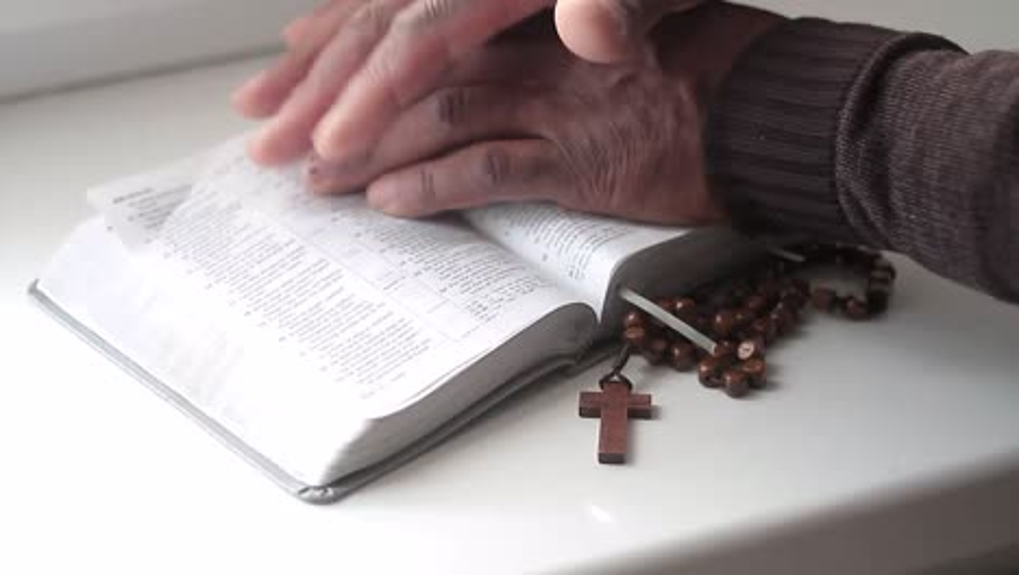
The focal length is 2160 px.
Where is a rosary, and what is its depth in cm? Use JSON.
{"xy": [730, 329], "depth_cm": 73.9}
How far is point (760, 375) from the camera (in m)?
0.720
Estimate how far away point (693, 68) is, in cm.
78.4
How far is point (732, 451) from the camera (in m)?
0.692
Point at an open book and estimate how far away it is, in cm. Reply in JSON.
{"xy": [347, 306], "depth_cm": 74.0}
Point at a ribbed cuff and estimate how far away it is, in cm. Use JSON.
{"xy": [789, 127], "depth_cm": 74.6}
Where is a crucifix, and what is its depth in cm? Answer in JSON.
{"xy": [615, 412], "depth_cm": 70.7}
